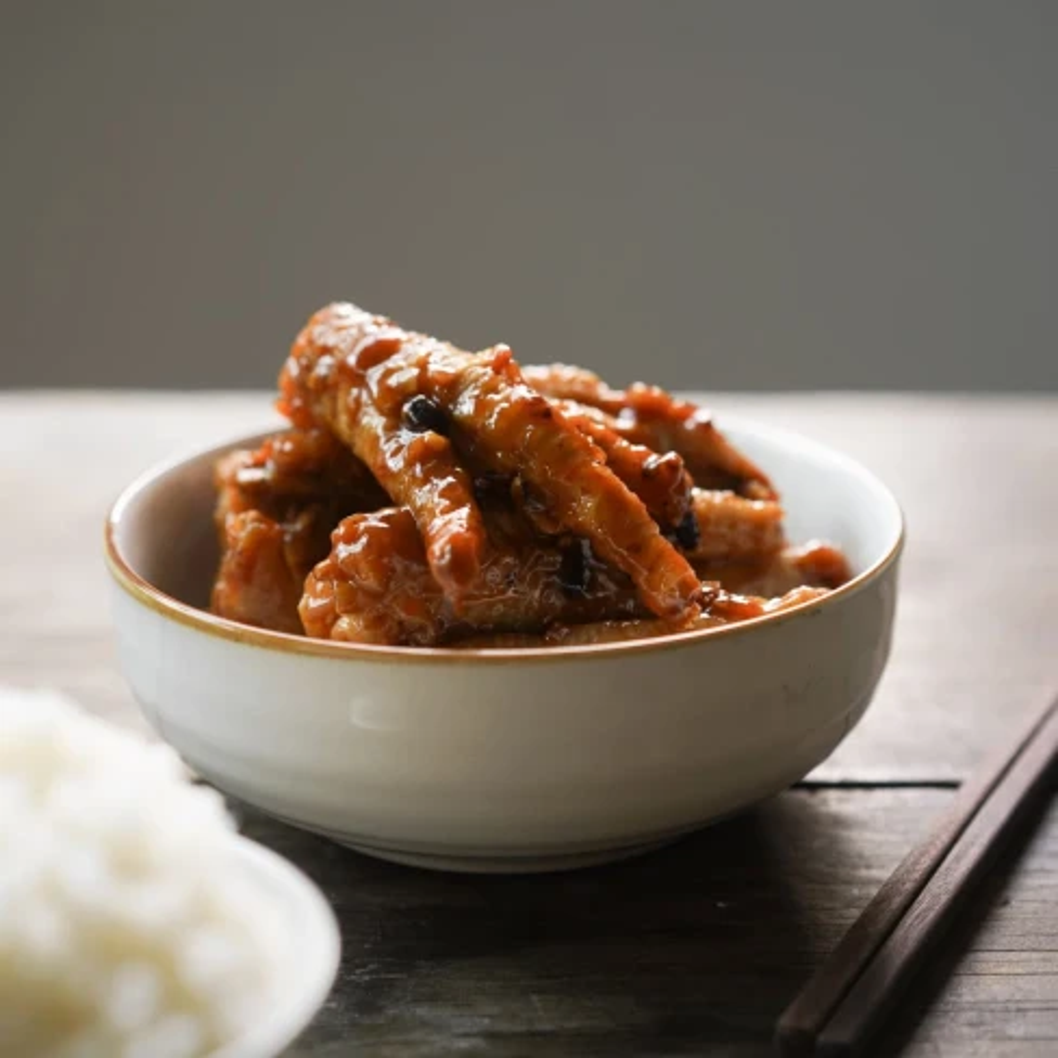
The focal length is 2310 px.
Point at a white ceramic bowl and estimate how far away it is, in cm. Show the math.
Location: (504, 705)
Edges: (139, 699), (874, 686)
Span in pixels = √((874 - 139)² + (699 - 686)²) = 735 px
Physical span ≈ 13.3 cm
Depth = focal length · physical span / span in pixels = 2310 · 13.3 / 735 = 41.8 cm
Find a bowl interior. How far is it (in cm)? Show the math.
Location: (796, 469)
Edges: (113, 527), (887, 495)
Span in pixels = √((887 - 113)² + (527 - 495)²) = 775 px
Physical span ≈ 17.2 cm
Depth = focal length · physical span / span in pixels = 2310 · 17.2 / 775 = 51.3 cm
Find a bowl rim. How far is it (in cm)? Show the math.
Location: (475, 655)
Edges: (124, 590), (898, 558)
Span in pixels = √((898 - 124)² + (590 - 558)²) = 775 px
Physical span ≈ 14.4 cm
Depth = focal length · physical span / span in pixels = 2310 · 14.4 / 775 = 42.9 cm
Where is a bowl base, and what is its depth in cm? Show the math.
Location: (508, 861)
Edges: (334, 840), (681, 835)
Span in pixels = √((681 - 334)² + (840 - 835)²) = 347 px
Physical span ≈ 6.6 cm
Depth = focal length · physical span / span in pixels = 2310 · 6.6 / 347 = 43.9 cm
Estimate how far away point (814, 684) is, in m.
0.428
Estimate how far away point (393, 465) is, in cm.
44.3
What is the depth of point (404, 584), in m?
0.431
